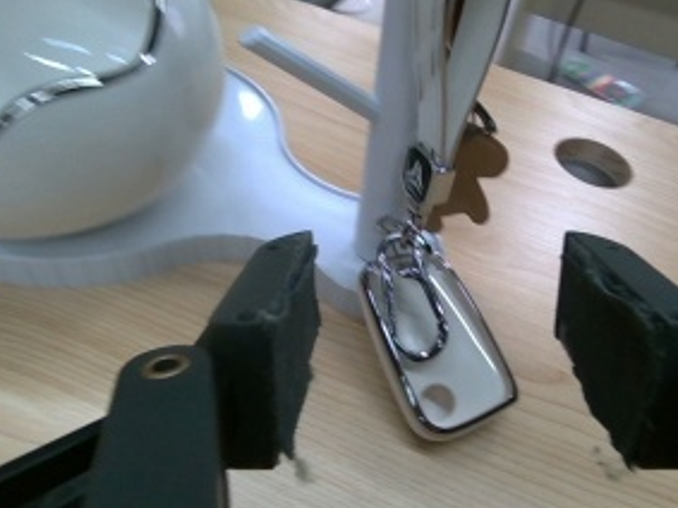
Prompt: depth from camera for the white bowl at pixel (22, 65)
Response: Around 230mm

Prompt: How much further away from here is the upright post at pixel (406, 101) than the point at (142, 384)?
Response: Around 96mm

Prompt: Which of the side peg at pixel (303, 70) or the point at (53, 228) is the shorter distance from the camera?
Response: The side peg at pixel (303, 70)

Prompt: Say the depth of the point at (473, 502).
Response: Around 168mm

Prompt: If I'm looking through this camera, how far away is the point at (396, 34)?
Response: Around 149mm

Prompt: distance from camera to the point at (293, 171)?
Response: Around 252mm

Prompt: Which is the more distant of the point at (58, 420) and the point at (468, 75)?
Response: The point at (58, 420)

